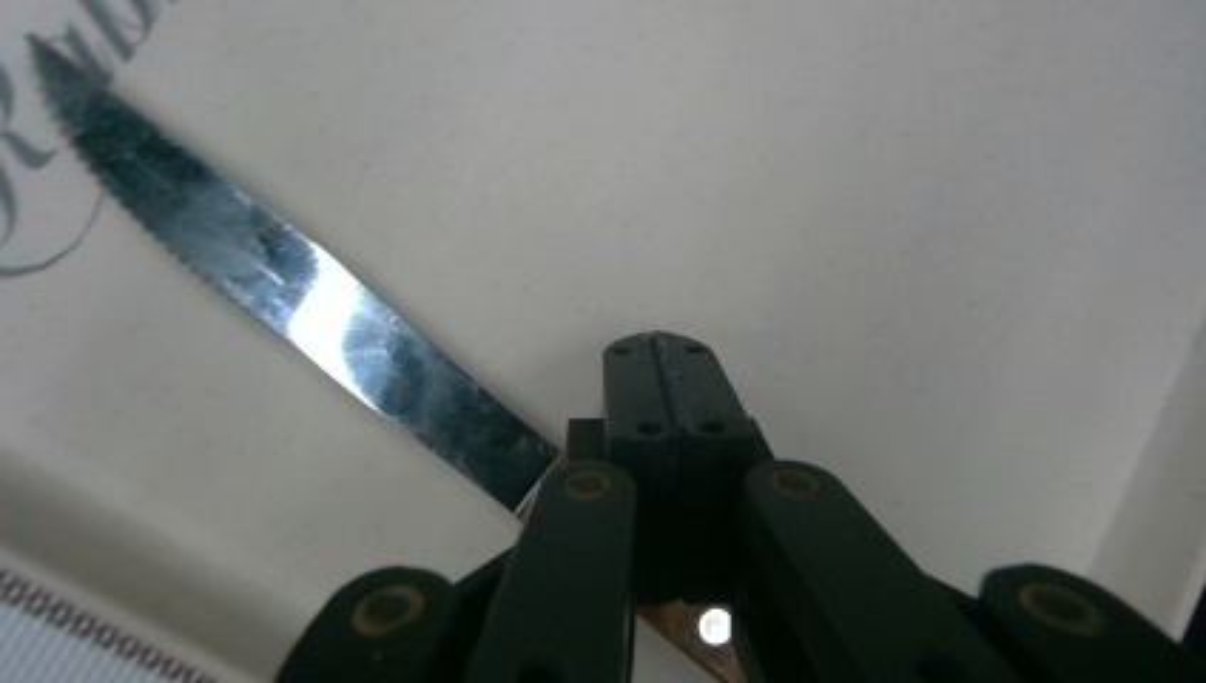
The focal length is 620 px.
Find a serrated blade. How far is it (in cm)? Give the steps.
Pixel: (223, 234)
Edge pixels: (248, 309), (303, 237)
Size in pixels = √((303 − 248)² + (309 − 237)²) = 91 px
True size ≈ 1.6 cm
Depth = focal length × true size / size in pixels = 620 × 1.6 / 91 = 10.9 cm
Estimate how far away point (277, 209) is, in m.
0.109
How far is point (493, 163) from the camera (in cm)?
11.5
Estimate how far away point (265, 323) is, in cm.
10.7
